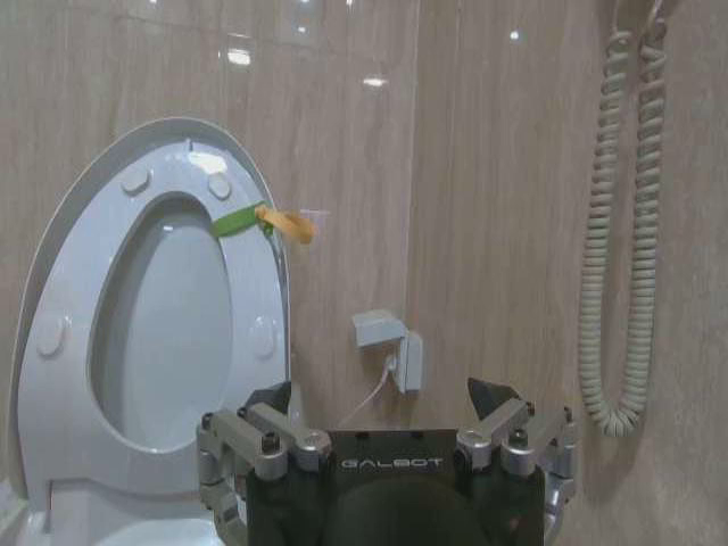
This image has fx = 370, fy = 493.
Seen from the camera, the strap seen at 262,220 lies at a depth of 23.9 in.
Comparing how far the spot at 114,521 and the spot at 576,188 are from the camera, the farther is the spot at 114,521.
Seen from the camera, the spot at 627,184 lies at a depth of 12.4 in.
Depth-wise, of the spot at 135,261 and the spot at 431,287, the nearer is the spot at 135,261.
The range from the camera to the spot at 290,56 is 35.4 in.
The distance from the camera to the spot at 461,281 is 26.3 in.
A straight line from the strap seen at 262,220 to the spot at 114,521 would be 16.1 in long.
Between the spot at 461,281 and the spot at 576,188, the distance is 11.2 in.
